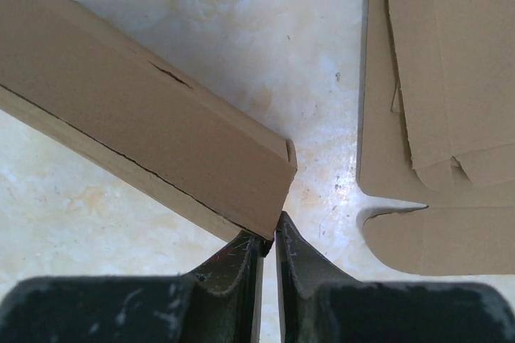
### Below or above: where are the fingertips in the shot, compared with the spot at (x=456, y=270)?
above

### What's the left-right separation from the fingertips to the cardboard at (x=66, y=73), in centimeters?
left: 8.7

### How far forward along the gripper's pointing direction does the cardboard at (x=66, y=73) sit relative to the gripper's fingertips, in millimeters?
37

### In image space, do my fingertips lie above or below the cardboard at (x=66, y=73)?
below

